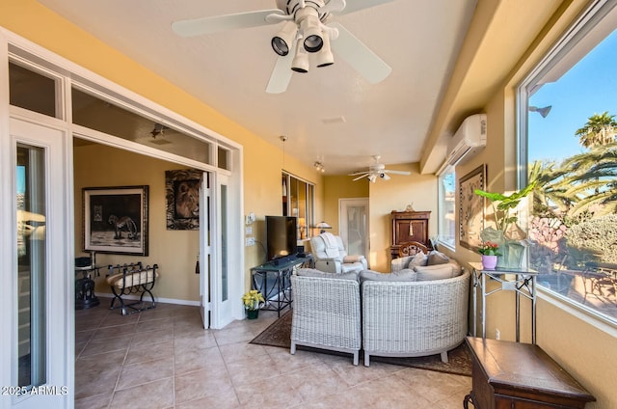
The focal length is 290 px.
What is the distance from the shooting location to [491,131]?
2523 millimetres

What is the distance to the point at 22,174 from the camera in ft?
5.58

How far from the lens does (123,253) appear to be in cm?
494

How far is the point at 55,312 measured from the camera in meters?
1.83

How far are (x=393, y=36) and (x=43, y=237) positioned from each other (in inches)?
104

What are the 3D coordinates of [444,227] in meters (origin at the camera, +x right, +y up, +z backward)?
(2.92, -0.48, -6.12)

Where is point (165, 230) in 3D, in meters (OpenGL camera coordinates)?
(-2.41, -0.43, -4.82)

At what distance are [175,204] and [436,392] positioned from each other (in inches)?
170

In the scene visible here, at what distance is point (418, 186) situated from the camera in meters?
6.75

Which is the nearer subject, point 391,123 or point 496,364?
point 496,364

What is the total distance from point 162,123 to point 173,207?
231cm

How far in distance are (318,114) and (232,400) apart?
9.80 feet

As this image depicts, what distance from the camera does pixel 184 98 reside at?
9.48 feet

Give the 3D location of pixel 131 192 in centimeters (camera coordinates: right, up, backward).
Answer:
(-304, 21, -492)

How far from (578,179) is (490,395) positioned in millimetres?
1175

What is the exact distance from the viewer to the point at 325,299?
2.83 metres

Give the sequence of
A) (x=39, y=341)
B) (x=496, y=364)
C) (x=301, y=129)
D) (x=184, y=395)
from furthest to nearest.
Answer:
1. (x=301, y=129)
2. (x=184, y=395)
3. (x=39, y=341)
4. (x=496, y=364)

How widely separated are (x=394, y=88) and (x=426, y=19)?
0.98 metres

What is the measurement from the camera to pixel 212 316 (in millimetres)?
3617

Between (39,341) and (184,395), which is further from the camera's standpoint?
(184,395)

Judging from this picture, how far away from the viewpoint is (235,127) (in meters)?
3.83

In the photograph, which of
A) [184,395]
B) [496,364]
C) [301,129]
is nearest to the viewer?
[496,364]

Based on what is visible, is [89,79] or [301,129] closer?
[89,79]
